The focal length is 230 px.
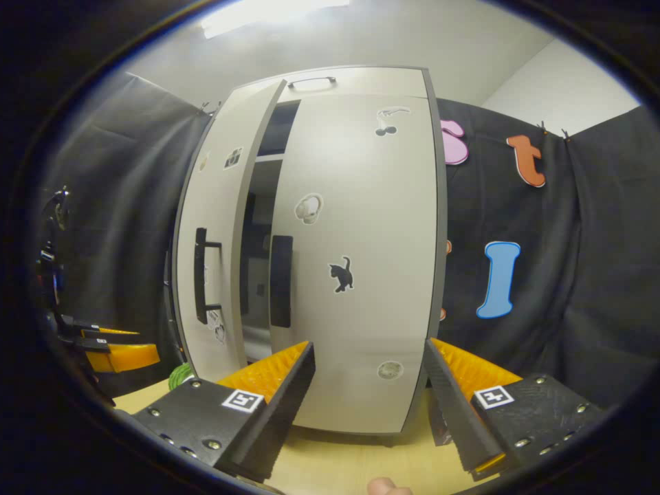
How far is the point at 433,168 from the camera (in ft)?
1.06

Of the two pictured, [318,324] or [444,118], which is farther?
[444,118]

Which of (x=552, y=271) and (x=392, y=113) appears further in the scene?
(x=552, y=271)

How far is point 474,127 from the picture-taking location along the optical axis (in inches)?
25.75

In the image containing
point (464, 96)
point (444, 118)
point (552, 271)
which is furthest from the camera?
point (464, 96)

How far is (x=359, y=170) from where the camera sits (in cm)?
35.8

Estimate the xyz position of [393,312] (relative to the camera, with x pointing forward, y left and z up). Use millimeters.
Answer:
(323, -98, -118)

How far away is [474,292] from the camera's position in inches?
27.11

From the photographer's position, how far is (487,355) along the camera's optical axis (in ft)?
2.18

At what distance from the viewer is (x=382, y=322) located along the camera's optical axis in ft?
1.07

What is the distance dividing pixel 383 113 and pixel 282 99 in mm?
262

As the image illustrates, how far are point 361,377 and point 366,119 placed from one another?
1.831 ft

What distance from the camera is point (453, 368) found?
9.1 cm

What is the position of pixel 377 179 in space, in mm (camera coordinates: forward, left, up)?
(347, -77, 130)

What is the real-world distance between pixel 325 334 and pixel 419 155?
1.279 ft

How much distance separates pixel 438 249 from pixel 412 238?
45 mm

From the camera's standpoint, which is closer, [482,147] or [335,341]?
[335,341]

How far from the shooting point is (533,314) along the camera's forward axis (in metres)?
0.58

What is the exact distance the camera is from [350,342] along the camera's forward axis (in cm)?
34.0

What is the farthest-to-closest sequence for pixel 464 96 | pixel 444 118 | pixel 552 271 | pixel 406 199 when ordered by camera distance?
1. pixel 464 96
2. pixel 444 118
3. pixel 552 271
4. pixel 406 199

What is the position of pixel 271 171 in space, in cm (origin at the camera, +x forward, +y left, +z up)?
(48.8, 14.7, 20.5)

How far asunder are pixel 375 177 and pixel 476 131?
0.74 metres

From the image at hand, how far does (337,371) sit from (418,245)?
29.3 centimetres
